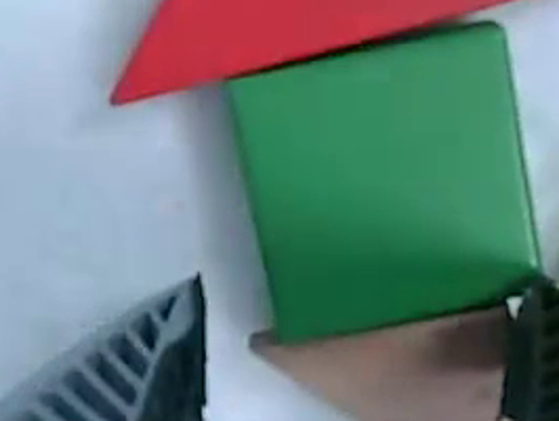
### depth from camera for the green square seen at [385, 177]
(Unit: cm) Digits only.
11.8

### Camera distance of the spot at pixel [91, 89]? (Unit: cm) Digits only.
12.2

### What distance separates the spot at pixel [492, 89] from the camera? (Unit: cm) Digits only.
11.5

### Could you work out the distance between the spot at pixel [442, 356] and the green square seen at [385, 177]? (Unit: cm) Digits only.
2.4

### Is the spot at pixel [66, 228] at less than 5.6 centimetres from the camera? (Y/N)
N.

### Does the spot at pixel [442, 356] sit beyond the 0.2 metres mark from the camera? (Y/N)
N.

